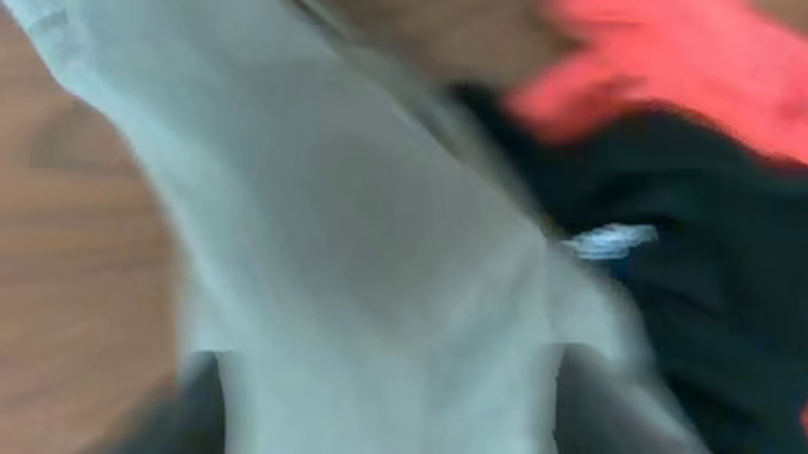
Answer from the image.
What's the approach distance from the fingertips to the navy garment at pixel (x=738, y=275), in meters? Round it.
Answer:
~0.22 m
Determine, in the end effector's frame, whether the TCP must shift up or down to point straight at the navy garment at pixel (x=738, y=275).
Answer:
down
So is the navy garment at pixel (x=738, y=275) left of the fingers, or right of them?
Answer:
right
